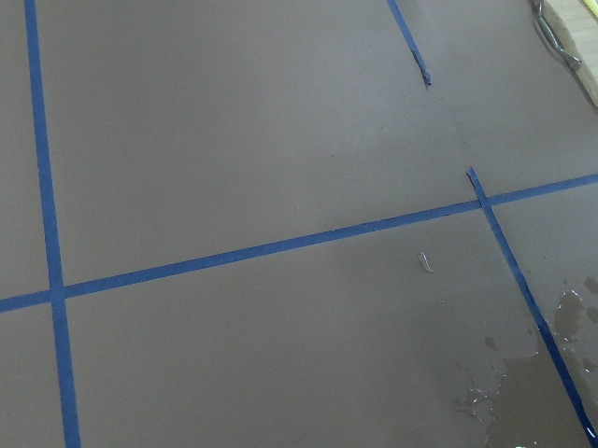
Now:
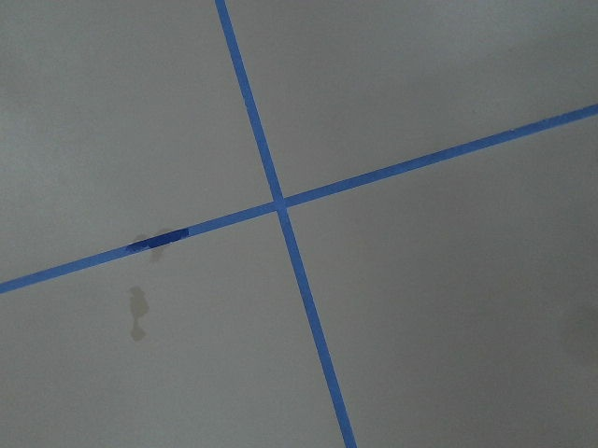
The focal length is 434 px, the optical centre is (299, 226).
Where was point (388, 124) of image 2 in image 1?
[204, 213]
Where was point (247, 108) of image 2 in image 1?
[40, 180]
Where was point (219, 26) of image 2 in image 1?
[27, 94]
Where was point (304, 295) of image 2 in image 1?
[66, 416]
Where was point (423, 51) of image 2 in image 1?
[248, 147]
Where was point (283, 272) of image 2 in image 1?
[44, 383]
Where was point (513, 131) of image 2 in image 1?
[334, 231]
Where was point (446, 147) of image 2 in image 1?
[264, 243]
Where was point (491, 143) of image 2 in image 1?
[311, 242]
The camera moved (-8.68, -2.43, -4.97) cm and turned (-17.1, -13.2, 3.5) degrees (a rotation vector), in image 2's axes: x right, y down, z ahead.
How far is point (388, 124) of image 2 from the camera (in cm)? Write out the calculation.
Match in image 1: (204, 213)
Lens distortion: small
Corrected for the turn = (204, 213) rotated by (17.1, 13.2, -3.5) degrees = (299, 83)
Disparity in x = 299 - 388 = -89 px
Pixels from centre = 299 - 299 = 0 px
Depth = (focal length × move right - pixels from centre × move ahead) / disparity = (434 × (-8.68) - 0 × (-4.97)) / (-89) = (-3767.12 - 0) / (-89) = -3767.12 / (-89) = 42.3 cm
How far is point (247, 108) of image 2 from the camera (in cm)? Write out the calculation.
Match in image 1: (40, 180)
Lens distortion: small
Corrected for the turn = (40, 180) rotated by (17.1, 13.2, -3.5) degrees = (143, 66)
Disparity in x = 143 - 247 = -104 px
Pixels from centre = 143 - 299 = -156 px
Depth = (focal length × move right - pixels from centre × move ahead) / disparity = (434 × (-8.68) - (-156) × (-4.97)) / (-104) = (-3767.12 - 775.32) / (-104) = -4542.44 / (-104) = 43.7 cm
